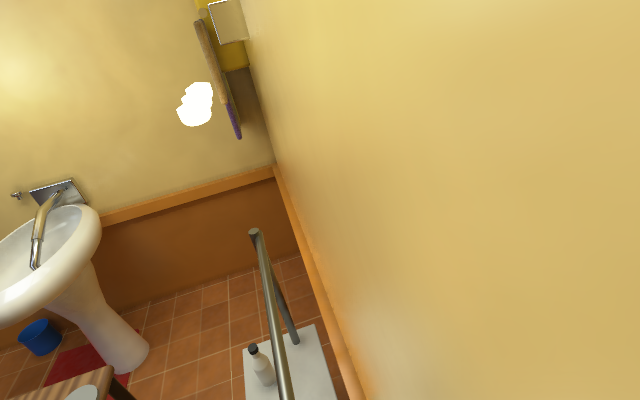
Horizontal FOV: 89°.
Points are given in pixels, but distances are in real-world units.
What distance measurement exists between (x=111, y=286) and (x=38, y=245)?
886 mm

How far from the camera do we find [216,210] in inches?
96.79

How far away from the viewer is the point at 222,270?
9.008 ft

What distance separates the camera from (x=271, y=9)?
1.490 ft

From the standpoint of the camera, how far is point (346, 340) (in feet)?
3.291

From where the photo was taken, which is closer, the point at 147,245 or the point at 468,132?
the point at 468,132

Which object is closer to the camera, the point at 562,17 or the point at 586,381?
the point at 562,17

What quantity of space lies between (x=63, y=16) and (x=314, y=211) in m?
1.894

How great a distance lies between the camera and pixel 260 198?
2505mm

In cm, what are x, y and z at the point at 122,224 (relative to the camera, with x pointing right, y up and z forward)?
(-140.6, -17.4, 232.1)

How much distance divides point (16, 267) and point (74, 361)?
901 millimetres

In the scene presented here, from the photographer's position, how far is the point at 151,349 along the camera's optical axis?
2300mm

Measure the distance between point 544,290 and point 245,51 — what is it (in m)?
1.838

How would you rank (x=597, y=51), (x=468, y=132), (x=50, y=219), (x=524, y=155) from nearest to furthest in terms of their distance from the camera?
(x=597, y=51), (x=524, y=155), (x=468, y=132), (x=50, y=219)

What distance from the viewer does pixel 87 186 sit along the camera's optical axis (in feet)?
6.996

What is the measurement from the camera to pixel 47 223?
6.800ft

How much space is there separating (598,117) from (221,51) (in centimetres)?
184.4

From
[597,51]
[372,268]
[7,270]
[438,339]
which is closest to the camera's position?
[597,51]

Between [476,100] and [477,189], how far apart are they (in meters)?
0.032

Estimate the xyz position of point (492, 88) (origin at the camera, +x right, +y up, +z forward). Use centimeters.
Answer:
(5.1, 3.3, 9.5)

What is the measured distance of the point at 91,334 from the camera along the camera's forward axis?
78.27 inches

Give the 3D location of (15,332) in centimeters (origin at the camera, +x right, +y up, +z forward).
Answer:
(-235.7, -102.5, 252.3)
